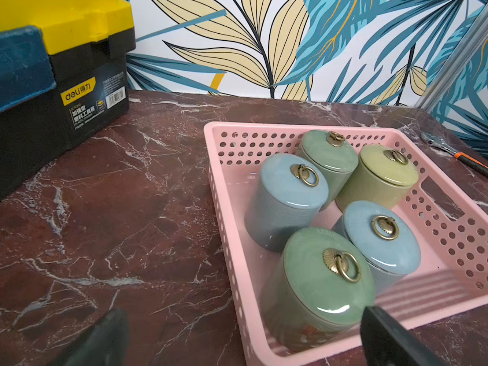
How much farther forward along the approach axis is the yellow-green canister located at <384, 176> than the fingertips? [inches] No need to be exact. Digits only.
9
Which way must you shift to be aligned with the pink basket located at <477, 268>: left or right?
right
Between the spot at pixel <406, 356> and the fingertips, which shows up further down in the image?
the spot at pixel <406, 356>
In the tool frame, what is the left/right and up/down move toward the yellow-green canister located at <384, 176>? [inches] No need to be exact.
right: 7, down: 2
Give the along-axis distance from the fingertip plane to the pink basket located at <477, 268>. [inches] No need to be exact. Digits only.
7
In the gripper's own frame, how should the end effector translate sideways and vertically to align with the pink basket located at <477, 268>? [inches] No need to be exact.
right: 12, down: 6
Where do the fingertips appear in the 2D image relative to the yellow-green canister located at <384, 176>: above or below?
below
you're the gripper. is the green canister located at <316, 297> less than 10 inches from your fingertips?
yes
